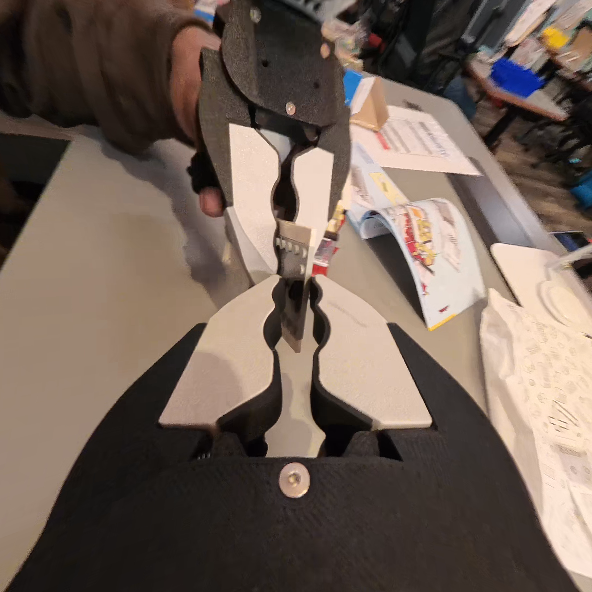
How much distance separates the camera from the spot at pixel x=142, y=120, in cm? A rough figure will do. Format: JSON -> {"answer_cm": 22}
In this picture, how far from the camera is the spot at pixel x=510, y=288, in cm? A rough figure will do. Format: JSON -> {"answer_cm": 38}
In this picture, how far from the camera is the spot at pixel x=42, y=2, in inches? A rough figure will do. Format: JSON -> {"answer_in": 8}
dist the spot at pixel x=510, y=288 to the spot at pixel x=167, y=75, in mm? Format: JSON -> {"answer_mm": 469}
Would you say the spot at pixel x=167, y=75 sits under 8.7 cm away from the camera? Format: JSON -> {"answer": false}
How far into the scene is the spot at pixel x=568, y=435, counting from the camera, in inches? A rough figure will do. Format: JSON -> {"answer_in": 11}
